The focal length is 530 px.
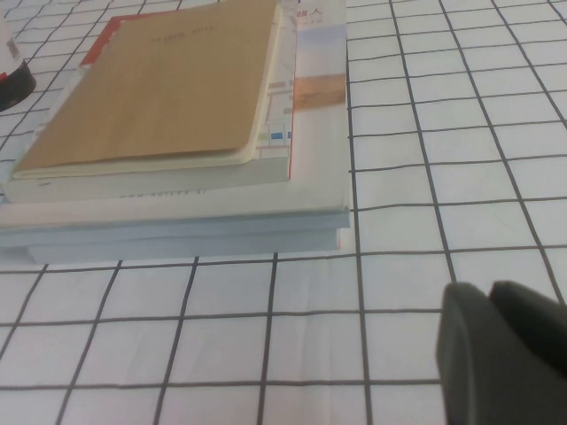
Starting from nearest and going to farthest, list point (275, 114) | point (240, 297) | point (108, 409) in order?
point (108, 409) < point (240, 297) < point (275, 114)

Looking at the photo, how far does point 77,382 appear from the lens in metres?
0.288

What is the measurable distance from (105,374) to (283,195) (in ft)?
0.456

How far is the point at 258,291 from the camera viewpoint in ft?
1.032

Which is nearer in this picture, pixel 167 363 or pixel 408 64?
pixel 167 363

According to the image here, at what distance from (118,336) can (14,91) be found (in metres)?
0.338

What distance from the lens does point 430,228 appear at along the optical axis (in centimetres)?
32.6

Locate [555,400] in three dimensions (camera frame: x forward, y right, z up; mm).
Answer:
(68, 35, -23)

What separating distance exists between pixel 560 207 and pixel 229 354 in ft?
0.700

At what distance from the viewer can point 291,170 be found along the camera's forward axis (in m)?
0.331

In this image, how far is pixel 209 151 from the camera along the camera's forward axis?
328 mm

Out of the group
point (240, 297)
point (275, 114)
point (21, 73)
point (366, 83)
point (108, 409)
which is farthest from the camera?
point (21, 73)

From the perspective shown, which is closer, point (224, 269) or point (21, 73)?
point (224, 269)

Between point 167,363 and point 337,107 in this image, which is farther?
point 337,107

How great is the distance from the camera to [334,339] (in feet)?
0.918

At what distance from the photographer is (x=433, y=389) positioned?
251 mm

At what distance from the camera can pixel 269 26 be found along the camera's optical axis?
457 millimetres

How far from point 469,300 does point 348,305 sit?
195 millimetres

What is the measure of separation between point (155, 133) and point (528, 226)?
23.9 cm

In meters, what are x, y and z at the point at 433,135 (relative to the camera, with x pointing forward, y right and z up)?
(0.398, 0.116, 0.062)

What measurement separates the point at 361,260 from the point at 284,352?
0.243 ft

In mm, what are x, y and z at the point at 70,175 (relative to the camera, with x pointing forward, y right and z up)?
(348, -133, 28)

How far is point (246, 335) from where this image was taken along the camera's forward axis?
0.961ft
